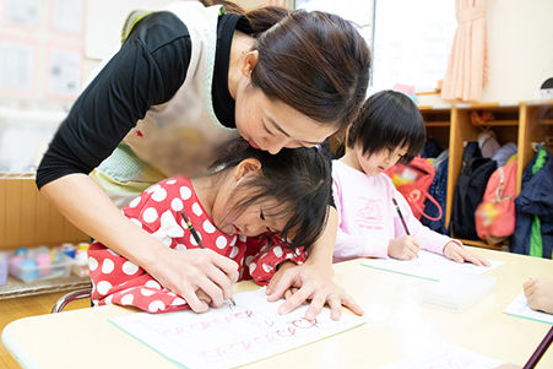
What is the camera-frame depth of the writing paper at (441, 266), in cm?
89.3
